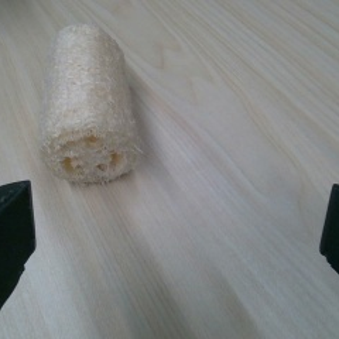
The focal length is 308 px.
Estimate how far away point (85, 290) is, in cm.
14.4
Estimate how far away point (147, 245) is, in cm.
15.3
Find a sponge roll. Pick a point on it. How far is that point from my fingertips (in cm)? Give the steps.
Where the fingertips would meet: at (170, 187), depth ≈ 11.2 cm
Sponge roll: at (88, 106), depth ≈ 13.7 cm
Forward = object depth − fingertip depth = 13.7 − 11.2 = 2.5 cm
Right of the fingertips ≈ -3.5 cm
Down from the fingertips ≈ -3.4 cm
Total distance = √(forward² + right² + down²) = √(2.5² + (-3.5)² + (-3.4)²) = 5.5 cm
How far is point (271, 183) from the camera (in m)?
0.168
